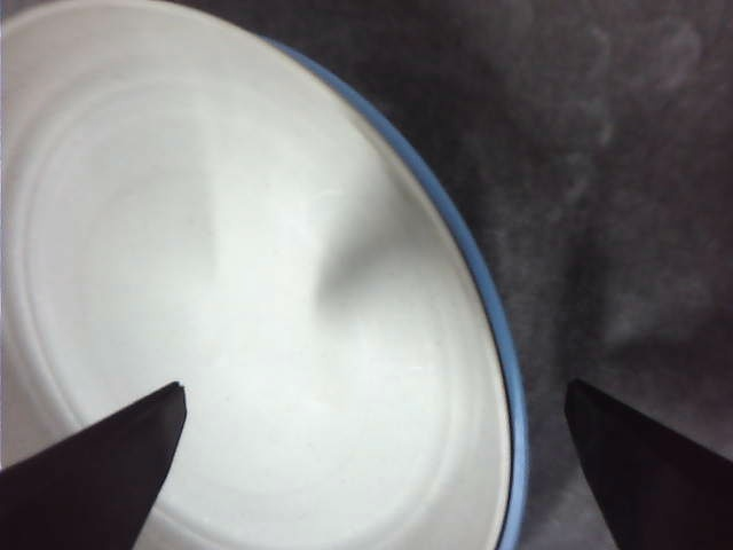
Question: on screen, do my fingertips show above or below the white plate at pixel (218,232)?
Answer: In the photo, the fingertips are below the white plate at pixel (218,232).

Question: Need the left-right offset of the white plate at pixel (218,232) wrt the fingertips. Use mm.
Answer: Close to 50 mm left.

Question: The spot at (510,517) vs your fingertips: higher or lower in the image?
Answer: The spot at (510,517) is lower in the image.

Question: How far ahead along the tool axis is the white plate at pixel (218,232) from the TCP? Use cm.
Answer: About 5.2 cm.

